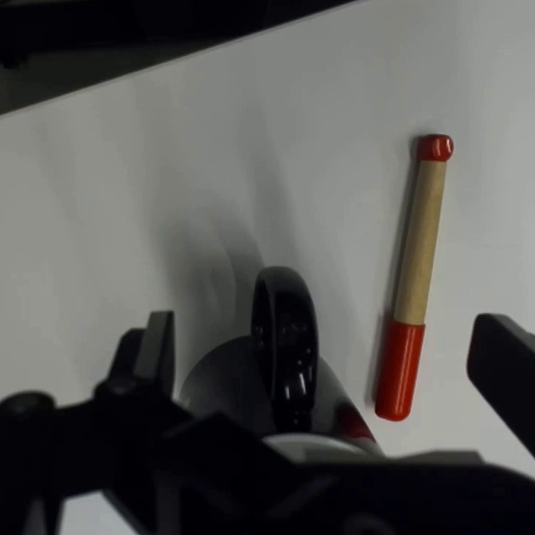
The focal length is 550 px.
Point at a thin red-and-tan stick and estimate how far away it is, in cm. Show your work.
Pixel: (416, 275)
Endpoints: (389, 419), (434, 135)
Size in the image = sqrt((434 - 389)^2 + (419 - 135)^2) = 288 px
True size ≈ 14.0 cm
Depth = focal length * true size / size in the image = 550 * 14.0 / 288 = 26.7 cm
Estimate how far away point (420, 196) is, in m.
0.260
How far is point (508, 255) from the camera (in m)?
0.276
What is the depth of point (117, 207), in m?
0.273
